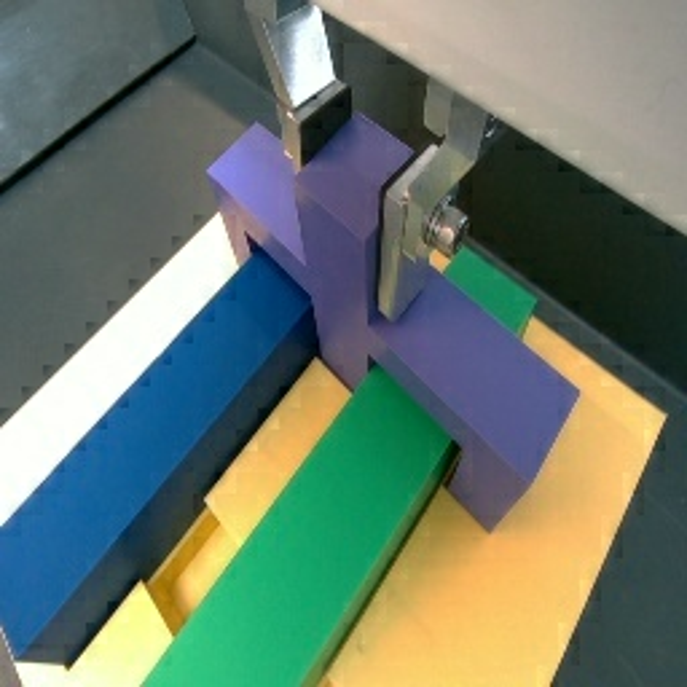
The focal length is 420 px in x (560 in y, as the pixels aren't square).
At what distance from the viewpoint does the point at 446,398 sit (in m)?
0.134

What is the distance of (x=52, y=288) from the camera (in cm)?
30.7

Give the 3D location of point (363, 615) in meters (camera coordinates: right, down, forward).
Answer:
(0.010, 0.076, 0.154)

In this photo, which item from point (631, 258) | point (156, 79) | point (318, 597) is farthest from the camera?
point (156, 79)

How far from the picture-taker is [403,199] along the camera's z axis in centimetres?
11.0

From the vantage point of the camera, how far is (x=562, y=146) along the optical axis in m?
0.068

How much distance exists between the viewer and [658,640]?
0.619 feet

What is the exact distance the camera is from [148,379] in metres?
0.172

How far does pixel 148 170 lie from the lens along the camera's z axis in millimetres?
353

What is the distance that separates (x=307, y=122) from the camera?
12.6cm

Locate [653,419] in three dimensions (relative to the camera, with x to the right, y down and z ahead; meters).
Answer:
(0.134, 0.024, 0.175)

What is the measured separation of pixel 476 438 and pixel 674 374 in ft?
0.587

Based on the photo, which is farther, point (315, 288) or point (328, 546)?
point (315, 288)

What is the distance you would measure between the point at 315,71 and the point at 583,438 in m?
0.152

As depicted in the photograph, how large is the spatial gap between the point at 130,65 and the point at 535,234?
380 mm

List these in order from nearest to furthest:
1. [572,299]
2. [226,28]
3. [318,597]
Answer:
[318,597], [572,299], [226,28]

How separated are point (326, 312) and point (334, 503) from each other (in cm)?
5.5

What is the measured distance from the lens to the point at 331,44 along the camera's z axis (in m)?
0.314

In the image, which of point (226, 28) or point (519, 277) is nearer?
point (519, 277)

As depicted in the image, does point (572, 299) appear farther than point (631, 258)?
Yes

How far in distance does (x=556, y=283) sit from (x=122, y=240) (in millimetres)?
311

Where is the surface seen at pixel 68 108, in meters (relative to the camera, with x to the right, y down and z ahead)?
(-0.242, -0.159, 0.375)

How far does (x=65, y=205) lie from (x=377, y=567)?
0.343 metres
